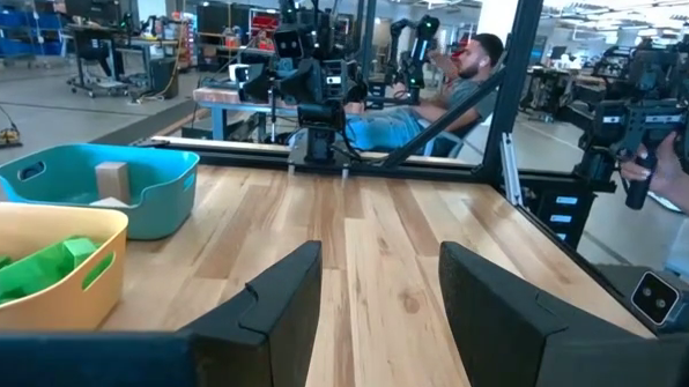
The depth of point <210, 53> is 421 centimetres.
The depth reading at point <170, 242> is 47 centimetres.
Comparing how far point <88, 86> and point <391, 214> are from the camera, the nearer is point <391, 214>.
